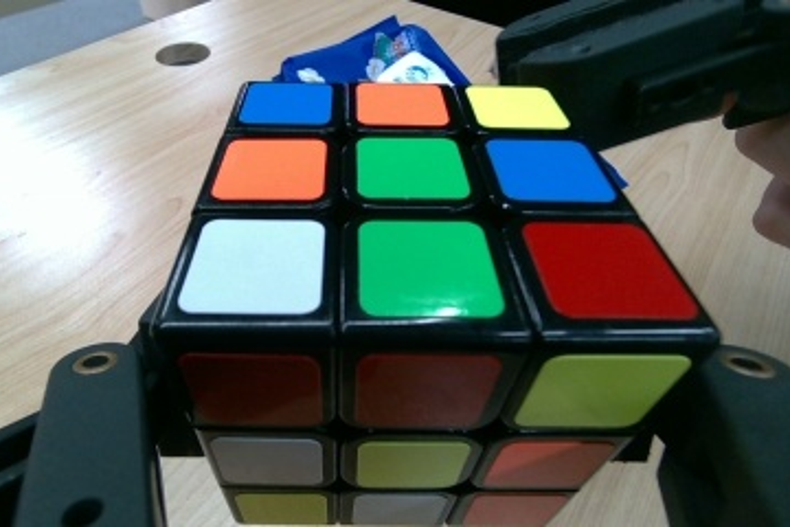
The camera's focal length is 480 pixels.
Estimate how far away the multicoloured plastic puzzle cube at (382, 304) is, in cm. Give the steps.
True size ≈ 7.3 cm
Edge pixels: (163, 301), (703, 310)
Apparent size = sqrt((703 - 163)^2 + (310 - 301)^2) = 540 px
Distance from the camera = focal length * true size / apparent size = 480 * 7.3 / 540 = 6.5 cm
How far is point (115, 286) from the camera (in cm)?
24.9
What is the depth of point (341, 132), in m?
0.092
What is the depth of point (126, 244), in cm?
27.0
